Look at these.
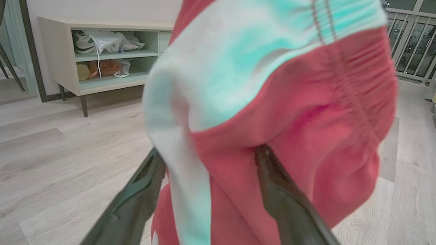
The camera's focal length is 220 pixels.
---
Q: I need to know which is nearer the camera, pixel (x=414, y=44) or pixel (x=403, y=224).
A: Pixel (x=403, y=224).
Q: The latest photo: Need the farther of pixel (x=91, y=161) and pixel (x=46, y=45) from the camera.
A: Pixel (x=46, y=45).
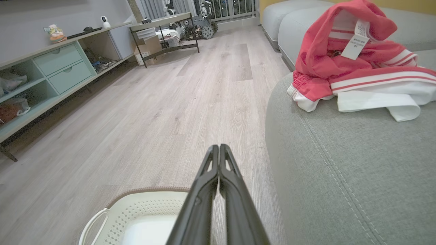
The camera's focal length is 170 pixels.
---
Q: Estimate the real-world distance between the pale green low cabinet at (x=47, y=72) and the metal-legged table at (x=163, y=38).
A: 1.64 metres.
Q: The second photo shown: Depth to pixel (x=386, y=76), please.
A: 0.25 metres.
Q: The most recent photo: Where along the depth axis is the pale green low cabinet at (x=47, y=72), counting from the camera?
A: 1.24 metres.
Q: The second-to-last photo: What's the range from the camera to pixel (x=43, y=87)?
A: 1.41 metres.
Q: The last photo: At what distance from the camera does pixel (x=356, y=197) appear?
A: 0.20 metres.
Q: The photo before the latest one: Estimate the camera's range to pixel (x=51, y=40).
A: 1.25 metres.
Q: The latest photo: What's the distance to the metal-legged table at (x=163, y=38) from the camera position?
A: 2.54 metres.
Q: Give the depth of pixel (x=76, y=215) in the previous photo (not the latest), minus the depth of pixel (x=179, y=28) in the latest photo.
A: -2.54 metres.
